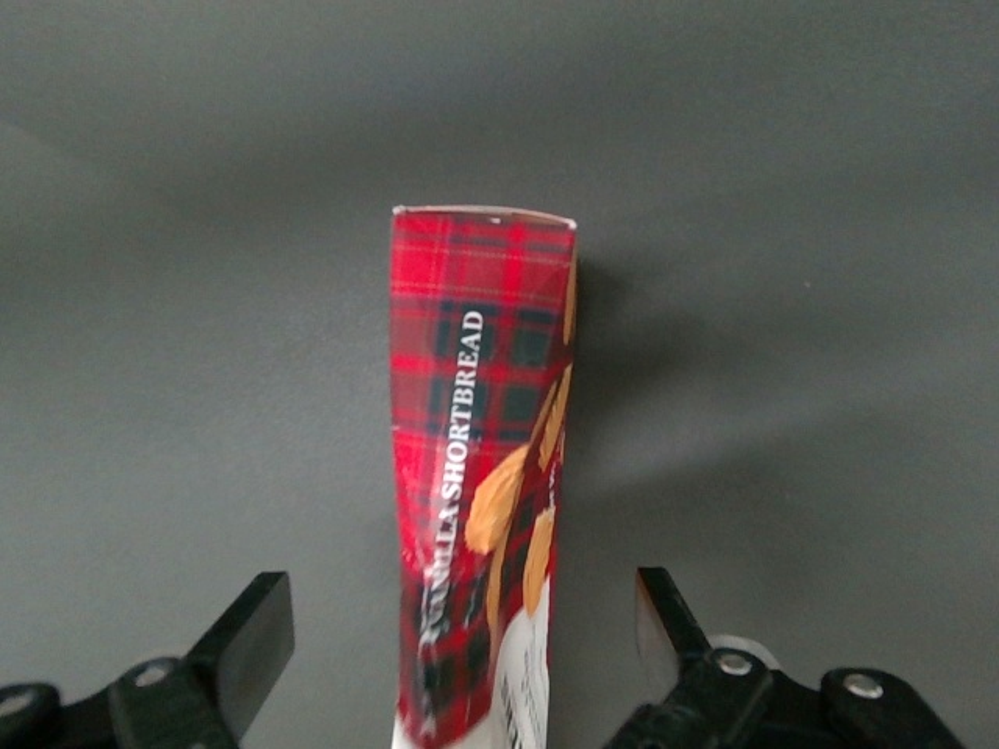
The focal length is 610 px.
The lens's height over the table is 9 inches.
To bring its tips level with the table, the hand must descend 3 inches.
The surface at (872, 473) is 0 inches above the table.
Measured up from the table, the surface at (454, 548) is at 4 inches.
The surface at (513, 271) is 4 inches above the table.
